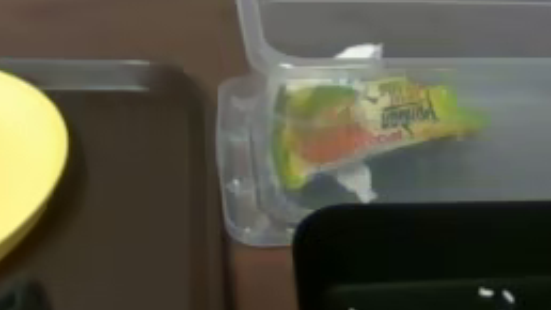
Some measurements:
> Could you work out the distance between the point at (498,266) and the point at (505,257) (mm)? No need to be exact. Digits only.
5
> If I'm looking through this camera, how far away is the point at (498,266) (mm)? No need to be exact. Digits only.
321
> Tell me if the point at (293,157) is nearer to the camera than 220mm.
No
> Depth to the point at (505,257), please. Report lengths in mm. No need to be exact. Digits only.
320
